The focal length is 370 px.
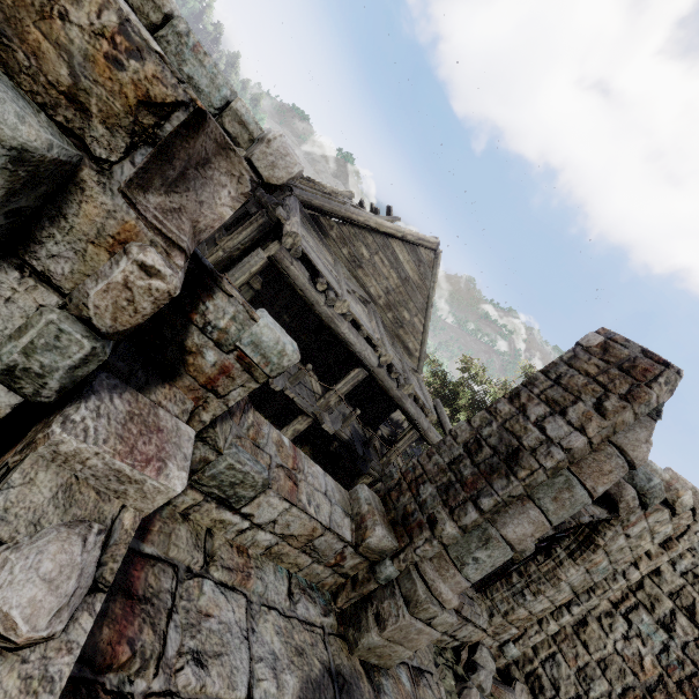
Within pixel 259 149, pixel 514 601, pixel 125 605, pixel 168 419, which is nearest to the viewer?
pixel 259 149

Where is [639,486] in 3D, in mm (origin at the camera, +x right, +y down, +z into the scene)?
(4986, 2365, 6335)

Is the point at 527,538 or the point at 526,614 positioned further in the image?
the point at 526,614

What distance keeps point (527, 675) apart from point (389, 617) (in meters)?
5.50

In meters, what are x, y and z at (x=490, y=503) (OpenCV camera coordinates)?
(1.83, 1.99, 4.78)

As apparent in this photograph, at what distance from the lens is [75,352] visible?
168cm

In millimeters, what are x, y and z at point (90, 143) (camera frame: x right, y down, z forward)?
(-974, -774, 1398)

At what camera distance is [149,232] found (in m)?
1.59

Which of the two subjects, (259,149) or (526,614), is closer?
(259,149)

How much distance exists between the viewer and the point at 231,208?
1995 mm

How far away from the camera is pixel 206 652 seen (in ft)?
10.0

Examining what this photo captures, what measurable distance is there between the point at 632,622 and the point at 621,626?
0.24 meters

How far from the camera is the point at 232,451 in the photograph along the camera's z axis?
3.66 meters

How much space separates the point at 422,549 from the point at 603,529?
13.7ft

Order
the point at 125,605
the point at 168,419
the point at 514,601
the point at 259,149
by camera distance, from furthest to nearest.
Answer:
the point at 514,601
the point at 125,605
the point at 168,419
the point at 259,149

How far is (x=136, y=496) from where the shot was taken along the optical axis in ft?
6.99

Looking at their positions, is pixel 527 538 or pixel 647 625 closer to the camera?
pixel 527 538

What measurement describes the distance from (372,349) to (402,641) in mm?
7193

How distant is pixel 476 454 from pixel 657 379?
2.43 metres

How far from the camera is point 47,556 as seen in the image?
162cm

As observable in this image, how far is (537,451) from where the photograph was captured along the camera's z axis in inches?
191

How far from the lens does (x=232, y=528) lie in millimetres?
4096

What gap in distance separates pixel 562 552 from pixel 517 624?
1.94m
